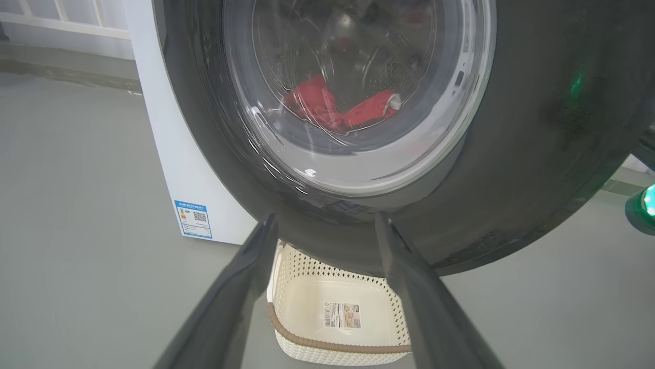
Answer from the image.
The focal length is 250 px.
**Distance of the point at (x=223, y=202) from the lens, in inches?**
Roughly 19.8 in.

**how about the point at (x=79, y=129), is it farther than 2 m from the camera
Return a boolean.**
False

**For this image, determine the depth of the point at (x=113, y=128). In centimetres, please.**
Its depth is about 79.9 cm.

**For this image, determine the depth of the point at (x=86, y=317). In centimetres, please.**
Close to 41.7 cm.

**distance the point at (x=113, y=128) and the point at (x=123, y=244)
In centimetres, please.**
I'd say 49.8 cm.

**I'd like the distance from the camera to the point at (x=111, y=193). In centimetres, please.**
61.6 cm.

